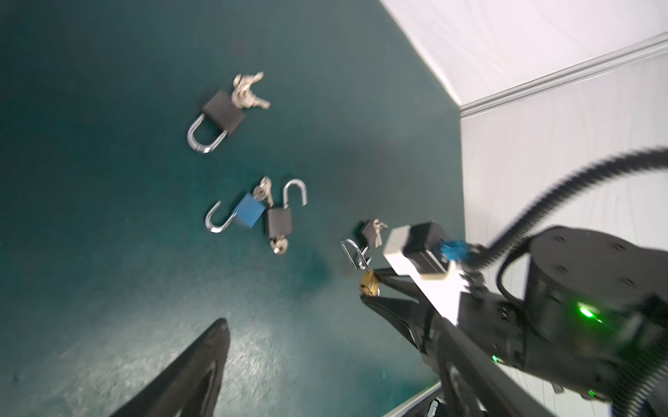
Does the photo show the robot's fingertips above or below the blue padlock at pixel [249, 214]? below
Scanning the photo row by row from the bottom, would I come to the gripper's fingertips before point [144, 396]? no
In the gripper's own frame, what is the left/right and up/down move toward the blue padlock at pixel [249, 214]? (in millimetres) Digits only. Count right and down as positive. [-79, 32]
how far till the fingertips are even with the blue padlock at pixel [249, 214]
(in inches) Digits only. 5.7
